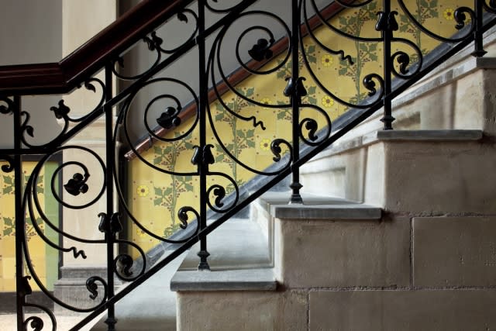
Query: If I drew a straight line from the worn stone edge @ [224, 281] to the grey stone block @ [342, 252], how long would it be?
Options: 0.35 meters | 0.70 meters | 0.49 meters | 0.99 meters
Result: 0.35 meters
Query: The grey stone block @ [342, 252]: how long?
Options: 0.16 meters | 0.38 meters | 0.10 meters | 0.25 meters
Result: 0.38 meters
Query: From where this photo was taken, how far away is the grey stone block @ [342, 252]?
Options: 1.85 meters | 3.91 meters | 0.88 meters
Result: 1.85 meters
